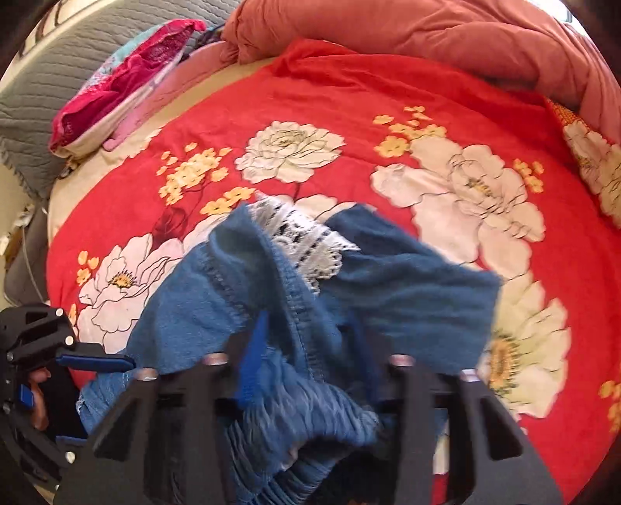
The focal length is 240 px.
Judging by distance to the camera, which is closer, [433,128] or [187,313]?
[187,313]

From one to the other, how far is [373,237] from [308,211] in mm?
64

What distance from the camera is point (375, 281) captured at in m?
0.119

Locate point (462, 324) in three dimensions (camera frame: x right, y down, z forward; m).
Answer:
(0.076, 0.034, 0.096)

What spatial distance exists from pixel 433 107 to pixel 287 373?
34.0 cm

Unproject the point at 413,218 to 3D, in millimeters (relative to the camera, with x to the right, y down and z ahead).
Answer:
(78, -27, 163)

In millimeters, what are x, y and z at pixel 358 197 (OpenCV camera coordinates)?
(39, -46, 182)

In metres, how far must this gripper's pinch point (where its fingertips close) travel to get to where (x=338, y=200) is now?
0.098

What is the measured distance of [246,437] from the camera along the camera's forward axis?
0.233 ft

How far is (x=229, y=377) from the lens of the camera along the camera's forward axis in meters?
0.069

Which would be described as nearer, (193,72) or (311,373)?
(311,373)

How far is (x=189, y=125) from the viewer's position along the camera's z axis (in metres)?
0.296

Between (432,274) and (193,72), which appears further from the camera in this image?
(193,72)

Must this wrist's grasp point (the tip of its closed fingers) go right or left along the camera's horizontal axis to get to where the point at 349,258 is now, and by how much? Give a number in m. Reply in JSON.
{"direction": "right", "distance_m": 0.021}

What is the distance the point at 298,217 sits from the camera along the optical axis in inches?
5.43

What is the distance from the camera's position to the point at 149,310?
0.372 feet

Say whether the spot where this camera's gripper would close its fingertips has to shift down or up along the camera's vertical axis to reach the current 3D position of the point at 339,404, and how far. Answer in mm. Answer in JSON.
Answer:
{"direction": "down", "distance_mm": 25}

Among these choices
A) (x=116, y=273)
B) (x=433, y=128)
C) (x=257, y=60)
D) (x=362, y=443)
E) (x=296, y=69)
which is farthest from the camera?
(x=257, y=60)

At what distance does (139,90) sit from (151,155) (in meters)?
0.425

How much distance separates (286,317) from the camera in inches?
4.20

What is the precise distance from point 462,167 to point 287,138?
0.615ft

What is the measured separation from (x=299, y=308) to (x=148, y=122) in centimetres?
64.7

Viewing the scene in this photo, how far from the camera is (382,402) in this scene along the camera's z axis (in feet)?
0.198

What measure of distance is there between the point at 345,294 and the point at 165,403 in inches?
3.82

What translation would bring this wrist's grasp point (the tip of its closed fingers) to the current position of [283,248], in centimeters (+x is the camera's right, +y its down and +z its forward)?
(-1.5, -4.0, 0.2)

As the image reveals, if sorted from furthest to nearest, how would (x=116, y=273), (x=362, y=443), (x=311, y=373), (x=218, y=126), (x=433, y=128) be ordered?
1. (x=218, y=126)
2. (x=433, y=128)
3. (x=116, y=273)
4. (x=311, y=373)
5. (x=362, y=443)

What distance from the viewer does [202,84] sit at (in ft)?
1.702
